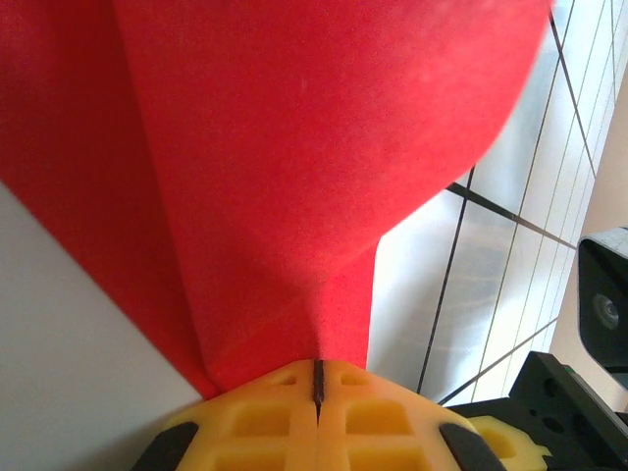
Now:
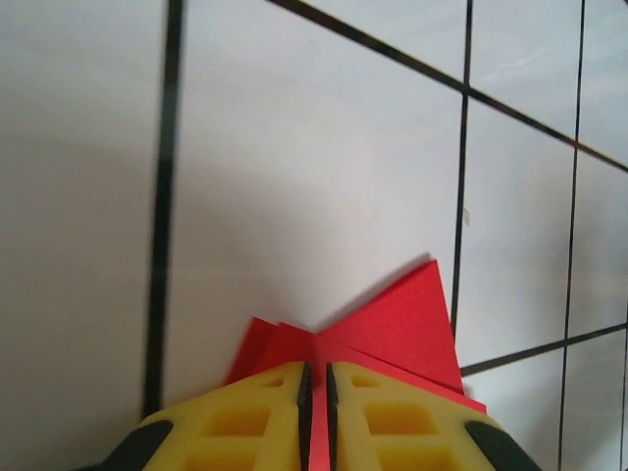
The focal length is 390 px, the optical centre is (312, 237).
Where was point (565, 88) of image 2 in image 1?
out of view
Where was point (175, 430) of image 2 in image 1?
on the gripper
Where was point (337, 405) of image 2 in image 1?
on the gripper
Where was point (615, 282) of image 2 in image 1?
[520, 162]
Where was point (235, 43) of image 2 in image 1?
out of view
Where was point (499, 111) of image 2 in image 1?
out of view
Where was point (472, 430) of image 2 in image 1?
on the gripper
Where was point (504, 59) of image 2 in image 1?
out of view
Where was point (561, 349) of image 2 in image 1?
[461, 199]
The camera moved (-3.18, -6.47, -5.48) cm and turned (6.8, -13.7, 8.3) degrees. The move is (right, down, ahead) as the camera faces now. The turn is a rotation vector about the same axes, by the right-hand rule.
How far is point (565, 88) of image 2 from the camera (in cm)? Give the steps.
Match in image 1: out of view, so can't triangulate
Estimated depth ≈ 18.5 cm
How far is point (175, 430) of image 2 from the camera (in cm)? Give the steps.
Match in image 1: it moves with the camera, so can't triangulate
Estimated depth ≈ 6.2 cm
